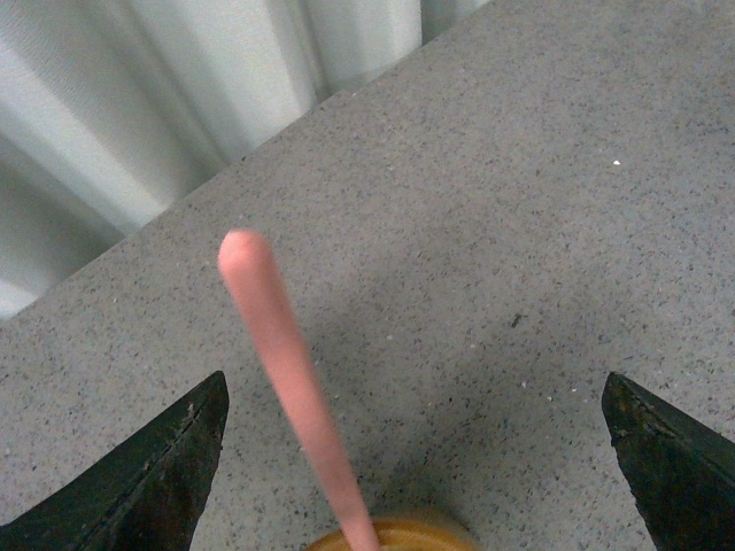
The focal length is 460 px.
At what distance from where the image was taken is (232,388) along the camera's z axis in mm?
279

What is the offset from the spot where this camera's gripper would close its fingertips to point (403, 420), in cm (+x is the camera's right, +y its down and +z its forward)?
(1.2, 5.6, 15.7)

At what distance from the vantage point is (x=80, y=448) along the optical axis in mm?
275

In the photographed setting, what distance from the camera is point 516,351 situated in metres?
0.266

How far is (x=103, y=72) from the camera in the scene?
0.277 meters

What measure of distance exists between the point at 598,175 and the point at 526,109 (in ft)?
0.248

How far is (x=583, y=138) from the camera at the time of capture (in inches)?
12.79

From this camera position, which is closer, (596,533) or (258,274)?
(258,274)

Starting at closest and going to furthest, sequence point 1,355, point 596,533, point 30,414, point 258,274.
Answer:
point 258,274 < point 596,533 < point 30,414 < point 1,355

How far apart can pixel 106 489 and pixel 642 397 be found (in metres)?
0.094

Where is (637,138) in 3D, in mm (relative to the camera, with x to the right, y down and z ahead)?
(190, -101, 319)

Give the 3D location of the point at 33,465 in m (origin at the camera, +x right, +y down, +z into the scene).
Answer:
(-0.202, 0.112, 0.274)

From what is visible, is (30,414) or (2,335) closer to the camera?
(30,414)

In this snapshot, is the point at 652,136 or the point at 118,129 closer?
the point at 118,129

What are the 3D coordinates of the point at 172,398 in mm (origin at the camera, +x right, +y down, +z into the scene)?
(-120, 73, 281)

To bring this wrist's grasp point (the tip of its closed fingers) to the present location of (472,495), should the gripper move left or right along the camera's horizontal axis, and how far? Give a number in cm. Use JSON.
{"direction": "right", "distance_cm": 4.7}

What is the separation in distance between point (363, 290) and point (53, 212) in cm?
24.0

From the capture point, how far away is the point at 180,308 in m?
0.308

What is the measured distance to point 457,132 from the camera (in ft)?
1.121

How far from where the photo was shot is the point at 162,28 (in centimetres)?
30.8

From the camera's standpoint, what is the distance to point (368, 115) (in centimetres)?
36.1

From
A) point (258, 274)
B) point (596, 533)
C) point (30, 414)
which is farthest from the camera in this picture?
point (30, 414)

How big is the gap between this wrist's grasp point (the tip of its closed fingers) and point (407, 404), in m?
0.168

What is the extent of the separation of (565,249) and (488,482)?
0.491 ft

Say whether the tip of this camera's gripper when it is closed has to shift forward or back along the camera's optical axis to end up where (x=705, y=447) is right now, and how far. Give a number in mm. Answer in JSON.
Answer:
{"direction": "back", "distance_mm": 26}

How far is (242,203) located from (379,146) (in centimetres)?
11.1

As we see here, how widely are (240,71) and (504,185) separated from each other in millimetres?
205
